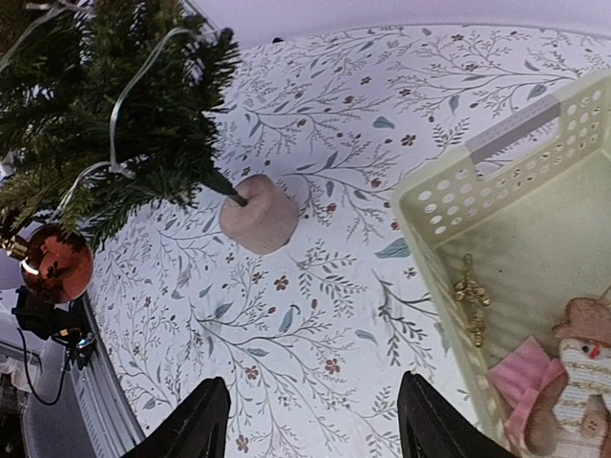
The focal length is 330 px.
After giving the photo a quarter turn to the left, is the gripper above or below the tree at pixel 64,78? above
From the wrist camera's view, if the gripper slides right, is it moving toward or away from the tree at pixel 64,78? away from
If the pale green perforated basket at pixel 531,221 were slid straight up to the top edge of the photo, would it still be in the left half? no
